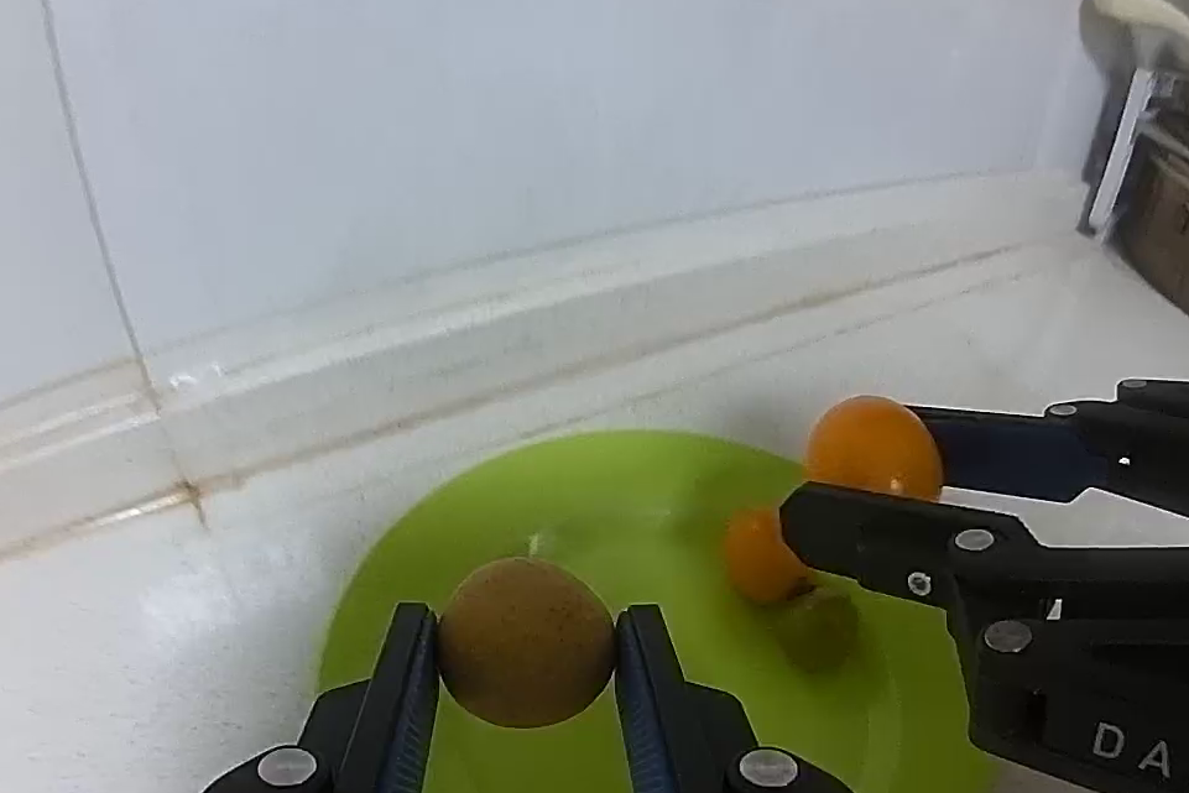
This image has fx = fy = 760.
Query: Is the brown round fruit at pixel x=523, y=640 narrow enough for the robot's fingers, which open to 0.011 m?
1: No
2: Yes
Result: 1
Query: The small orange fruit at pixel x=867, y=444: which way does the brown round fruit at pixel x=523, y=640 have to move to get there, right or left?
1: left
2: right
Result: 2
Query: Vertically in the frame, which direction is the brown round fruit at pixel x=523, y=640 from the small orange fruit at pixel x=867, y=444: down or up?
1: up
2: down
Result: 2
